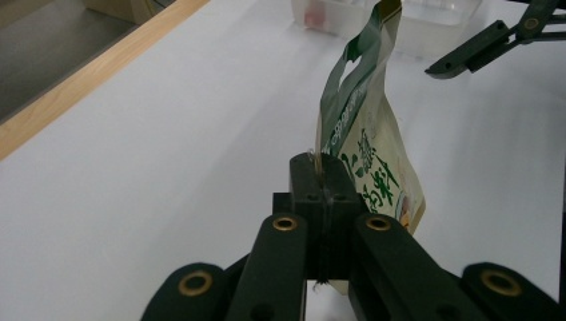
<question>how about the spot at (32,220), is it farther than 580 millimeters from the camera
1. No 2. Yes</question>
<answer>1</answer>
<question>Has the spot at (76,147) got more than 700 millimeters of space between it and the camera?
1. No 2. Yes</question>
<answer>1</answer>
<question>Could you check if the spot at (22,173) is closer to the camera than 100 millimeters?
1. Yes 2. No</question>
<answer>2</answer>
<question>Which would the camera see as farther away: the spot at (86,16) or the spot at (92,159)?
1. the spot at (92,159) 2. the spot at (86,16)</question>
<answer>2</answer>
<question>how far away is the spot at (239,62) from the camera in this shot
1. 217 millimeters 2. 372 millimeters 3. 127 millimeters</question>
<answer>2</answer>
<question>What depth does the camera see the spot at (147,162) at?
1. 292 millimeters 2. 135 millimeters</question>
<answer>1</answer>
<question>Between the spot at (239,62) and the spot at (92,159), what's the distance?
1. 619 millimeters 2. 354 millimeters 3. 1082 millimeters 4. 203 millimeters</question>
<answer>4</answer>
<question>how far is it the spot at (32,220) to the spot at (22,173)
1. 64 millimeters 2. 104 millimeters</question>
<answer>1</answer>
